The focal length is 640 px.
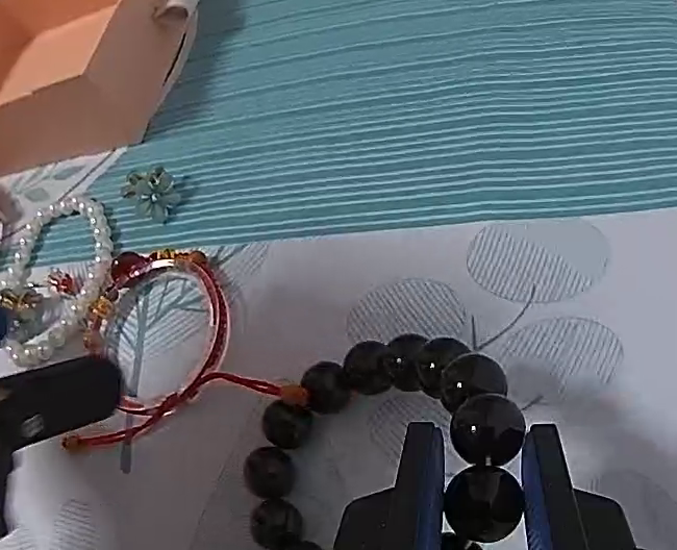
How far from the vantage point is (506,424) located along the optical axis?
0.114 metres

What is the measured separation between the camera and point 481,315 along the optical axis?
0.643ft

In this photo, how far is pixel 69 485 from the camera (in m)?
0.217

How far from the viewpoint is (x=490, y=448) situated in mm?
114

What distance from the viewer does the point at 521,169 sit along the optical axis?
217 mm

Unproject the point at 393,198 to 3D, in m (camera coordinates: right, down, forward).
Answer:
(0.019, -0.027, 0.228)

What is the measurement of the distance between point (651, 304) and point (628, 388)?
0.029m

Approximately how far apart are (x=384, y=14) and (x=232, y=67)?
7.7cm

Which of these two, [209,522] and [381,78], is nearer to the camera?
[209,522]

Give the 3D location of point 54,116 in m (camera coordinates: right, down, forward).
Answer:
(-0.139, -0.075, 0.279)

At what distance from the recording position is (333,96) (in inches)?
10.38

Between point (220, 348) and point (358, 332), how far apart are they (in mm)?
51

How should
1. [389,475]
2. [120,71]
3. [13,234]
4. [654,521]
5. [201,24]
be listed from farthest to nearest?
1. [201,24]
2. [13,234]
3. [120,71]
4. [389,475]
5. [654,521]

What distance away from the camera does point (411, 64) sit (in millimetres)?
260

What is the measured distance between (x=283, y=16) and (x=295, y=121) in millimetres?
80

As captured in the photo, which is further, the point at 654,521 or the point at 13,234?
the point at 13,234

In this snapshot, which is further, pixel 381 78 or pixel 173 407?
pixel 381 78

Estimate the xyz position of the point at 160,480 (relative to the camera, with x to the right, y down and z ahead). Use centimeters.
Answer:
(-6.3, 6.8, 20.5)

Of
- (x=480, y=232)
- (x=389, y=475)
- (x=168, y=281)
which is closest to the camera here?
(x=389, y=475)

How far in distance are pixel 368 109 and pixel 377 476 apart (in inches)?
5.70

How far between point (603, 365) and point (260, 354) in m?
0.112

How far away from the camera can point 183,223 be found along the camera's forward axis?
25.7 cm

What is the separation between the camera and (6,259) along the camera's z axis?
0.290 metres
